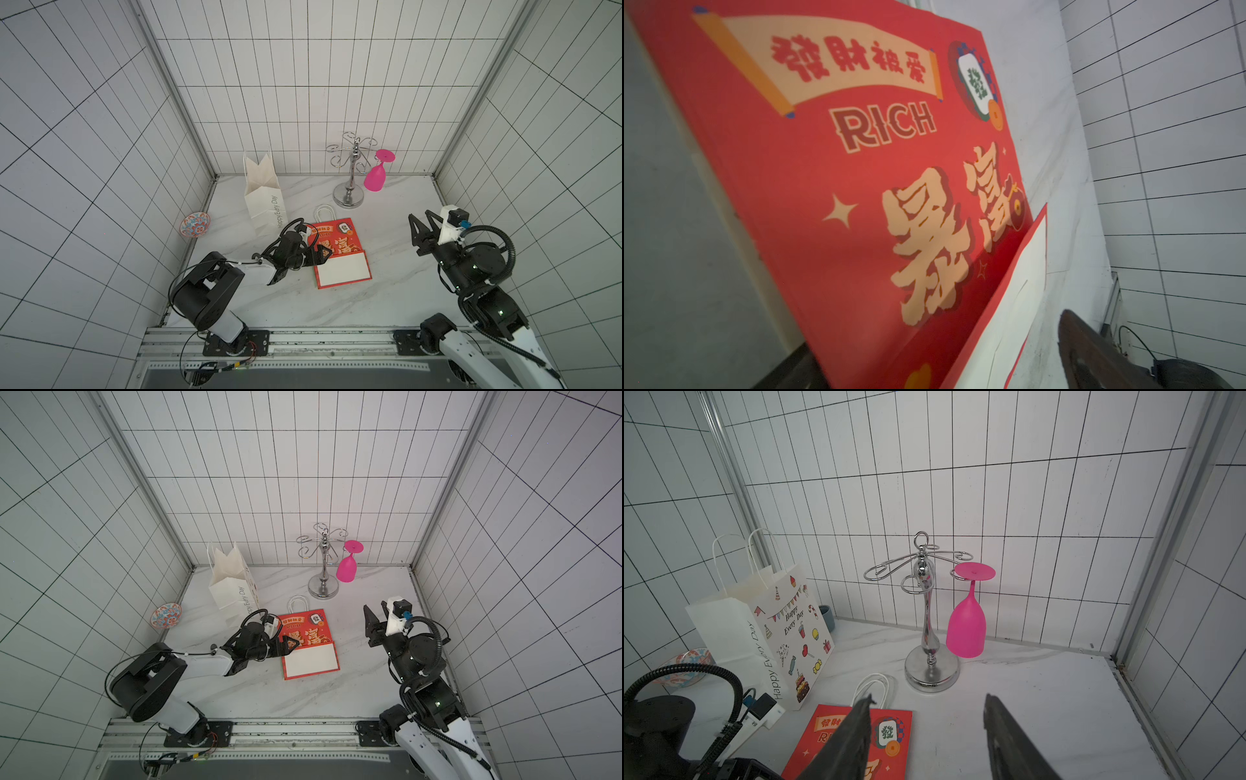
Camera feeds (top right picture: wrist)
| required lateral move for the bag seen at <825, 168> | left |
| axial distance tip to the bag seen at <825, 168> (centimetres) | 2 |
